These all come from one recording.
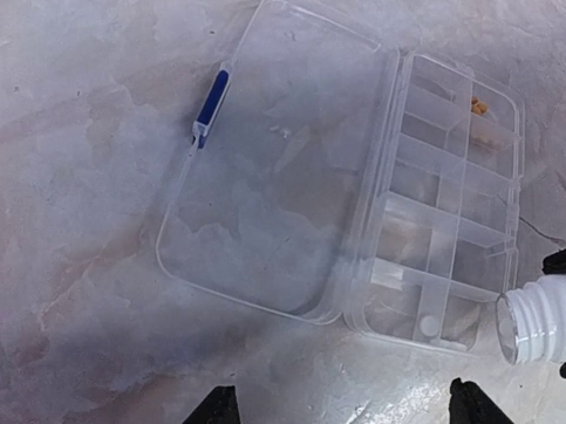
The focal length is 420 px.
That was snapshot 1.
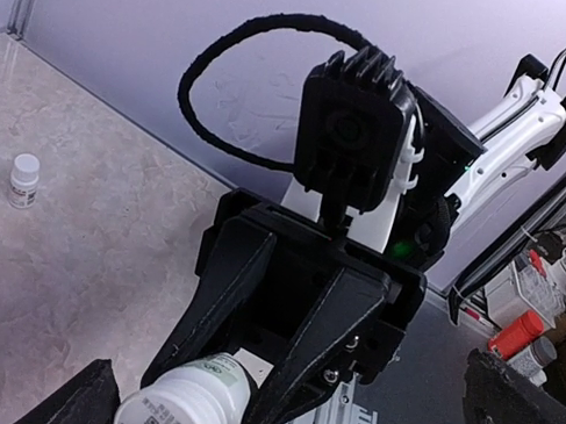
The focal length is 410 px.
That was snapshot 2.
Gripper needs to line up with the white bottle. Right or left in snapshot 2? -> left
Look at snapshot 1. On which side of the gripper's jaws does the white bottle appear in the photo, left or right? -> right
